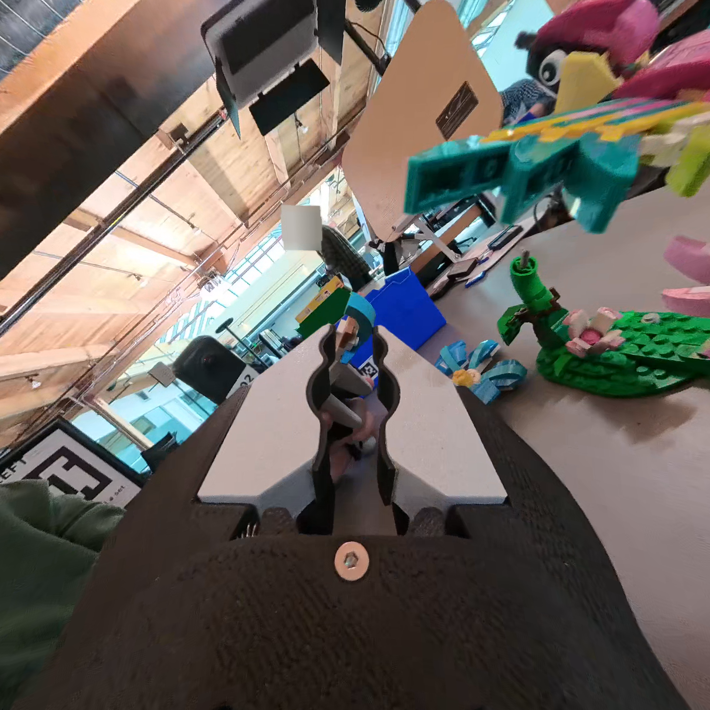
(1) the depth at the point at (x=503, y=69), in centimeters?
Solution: 364.0
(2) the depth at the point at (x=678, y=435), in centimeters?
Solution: 12.5
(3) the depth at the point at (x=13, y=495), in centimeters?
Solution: 31.9
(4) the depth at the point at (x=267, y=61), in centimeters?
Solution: 70.7
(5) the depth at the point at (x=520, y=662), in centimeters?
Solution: 4.0
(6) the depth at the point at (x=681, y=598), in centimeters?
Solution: 9.2
